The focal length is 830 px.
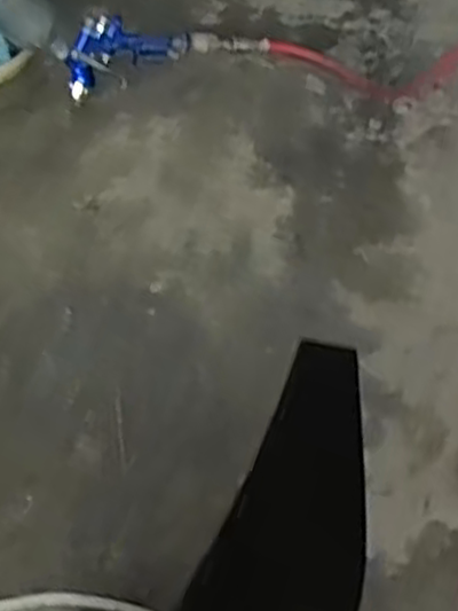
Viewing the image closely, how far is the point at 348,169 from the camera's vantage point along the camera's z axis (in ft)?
3.790

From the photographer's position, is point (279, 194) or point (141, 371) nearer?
point (141, 371)

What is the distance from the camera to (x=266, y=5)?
1.393 metres

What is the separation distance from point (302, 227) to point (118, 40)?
0.406 metres

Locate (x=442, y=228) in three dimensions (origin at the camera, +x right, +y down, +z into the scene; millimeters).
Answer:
(278, -100, 1080)

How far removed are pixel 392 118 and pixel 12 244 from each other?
580mm

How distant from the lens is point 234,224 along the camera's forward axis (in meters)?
1.083

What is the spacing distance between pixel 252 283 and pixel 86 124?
41.6 centimetres

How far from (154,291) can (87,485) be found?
0.837 feet

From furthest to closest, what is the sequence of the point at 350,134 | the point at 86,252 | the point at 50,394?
the point at 350,134 > the point at 86,252 > the point at 50,394

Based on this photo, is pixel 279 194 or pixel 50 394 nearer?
pixel 50 394

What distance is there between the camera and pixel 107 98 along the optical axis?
1238mm

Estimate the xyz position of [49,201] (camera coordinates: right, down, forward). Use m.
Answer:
(-0.237, -0.138, 1.095)

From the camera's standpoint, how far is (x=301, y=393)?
1.535 feet

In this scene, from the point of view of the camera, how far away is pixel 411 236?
3.507ft

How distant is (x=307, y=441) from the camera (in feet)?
1.462

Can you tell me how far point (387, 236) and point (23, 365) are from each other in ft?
1.559

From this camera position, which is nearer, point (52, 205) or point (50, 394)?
point (50, 394)

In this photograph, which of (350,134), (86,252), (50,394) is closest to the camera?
(50,394)

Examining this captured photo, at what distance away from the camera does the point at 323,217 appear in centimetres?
110.3

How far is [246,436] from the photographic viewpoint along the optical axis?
861 millimetres

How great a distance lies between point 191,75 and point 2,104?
29.6cm

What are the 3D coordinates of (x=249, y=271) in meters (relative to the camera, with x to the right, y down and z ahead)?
(0.025, -0.043, 1.030)
